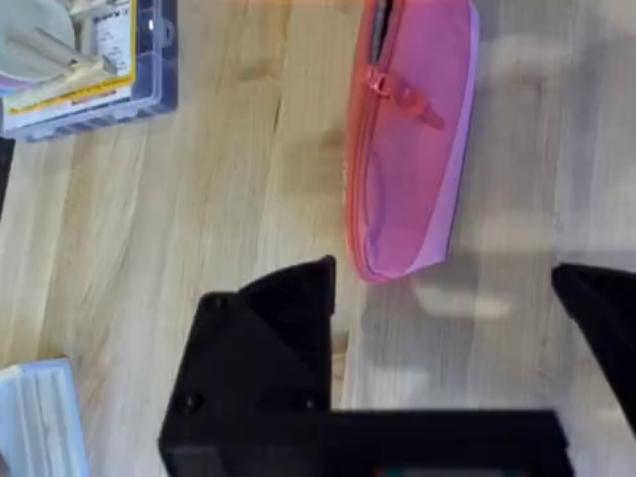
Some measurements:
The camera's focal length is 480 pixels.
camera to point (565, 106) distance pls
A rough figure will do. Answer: Around 34 centimetres.
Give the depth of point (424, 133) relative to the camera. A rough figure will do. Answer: Its depth is about 31 centimetres.
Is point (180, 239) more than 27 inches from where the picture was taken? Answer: No
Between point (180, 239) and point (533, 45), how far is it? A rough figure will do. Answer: They're about 33 centimetres apart.
